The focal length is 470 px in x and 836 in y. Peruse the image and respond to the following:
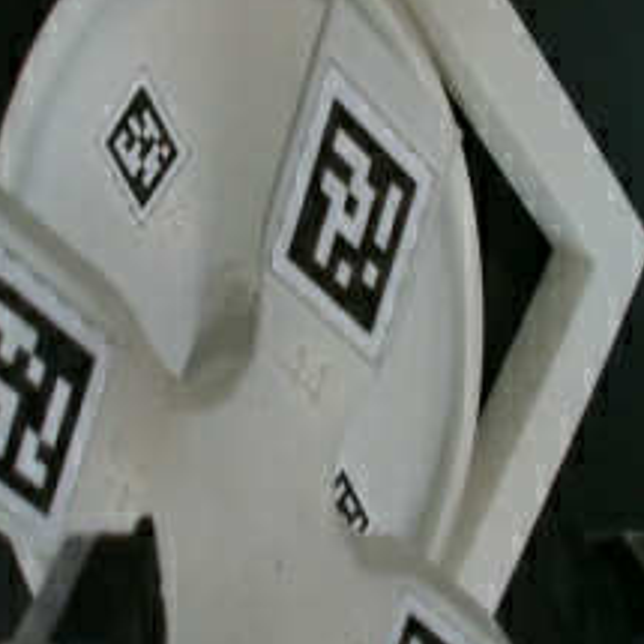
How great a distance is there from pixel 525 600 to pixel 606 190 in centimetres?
12.1

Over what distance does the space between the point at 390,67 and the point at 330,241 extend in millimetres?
21

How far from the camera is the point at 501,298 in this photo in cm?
22.3

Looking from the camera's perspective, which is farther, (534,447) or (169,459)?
(534,447)

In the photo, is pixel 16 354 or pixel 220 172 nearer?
pixel 16 354

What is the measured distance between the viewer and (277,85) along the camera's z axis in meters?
0.198

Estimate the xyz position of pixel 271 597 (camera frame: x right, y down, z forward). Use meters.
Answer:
(-0.011, 0.033, 0.102)

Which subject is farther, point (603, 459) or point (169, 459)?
point (603, 459)

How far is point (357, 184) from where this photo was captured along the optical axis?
90mm

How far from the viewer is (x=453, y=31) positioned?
0.182m

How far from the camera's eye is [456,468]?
219 millimetres

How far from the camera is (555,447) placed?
20.4 cm

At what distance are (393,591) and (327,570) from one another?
1.5 centimetres

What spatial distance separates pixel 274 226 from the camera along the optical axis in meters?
0.090

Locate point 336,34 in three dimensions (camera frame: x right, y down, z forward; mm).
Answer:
(3, -30, 88)

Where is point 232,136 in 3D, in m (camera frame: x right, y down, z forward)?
(-0.038, -0.044, 0.198)

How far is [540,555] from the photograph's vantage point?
24.0 centimetres

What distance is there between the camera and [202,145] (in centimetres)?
19.6

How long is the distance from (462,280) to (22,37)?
19.0 centimetres

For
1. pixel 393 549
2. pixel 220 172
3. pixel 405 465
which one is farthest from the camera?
pixel 405 465

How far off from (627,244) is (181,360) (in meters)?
0.191

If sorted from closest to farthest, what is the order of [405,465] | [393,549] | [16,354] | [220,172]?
[16,354]
[393,549]
[220,172]
[405,465]

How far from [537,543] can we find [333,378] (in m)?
0.187
